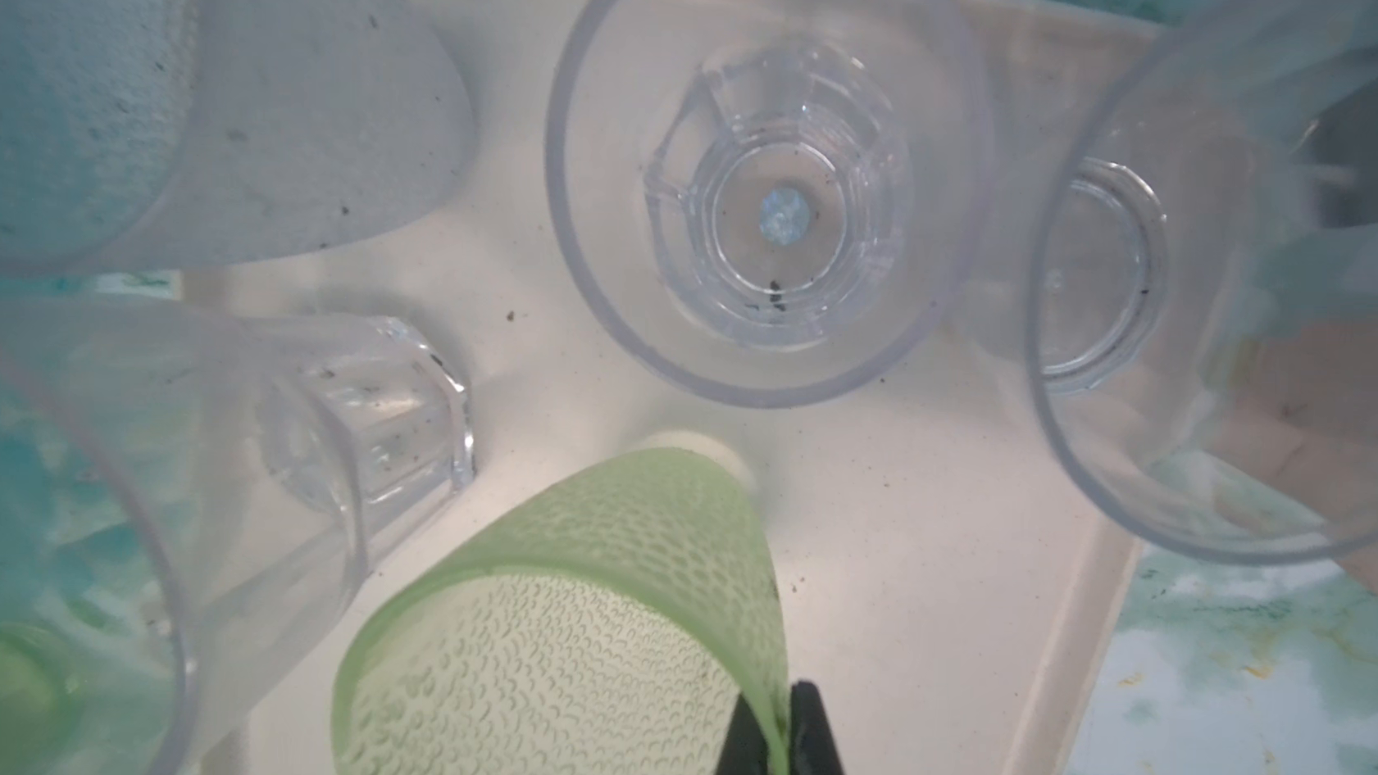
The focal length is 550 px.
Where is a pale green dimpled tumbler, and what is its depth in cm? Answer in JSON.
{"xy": [540, 684], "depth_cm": 12.3}
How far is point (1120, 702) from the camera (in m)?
0.178
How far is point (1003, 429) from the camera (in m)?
0.157
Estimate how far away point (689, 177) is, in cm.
14.6
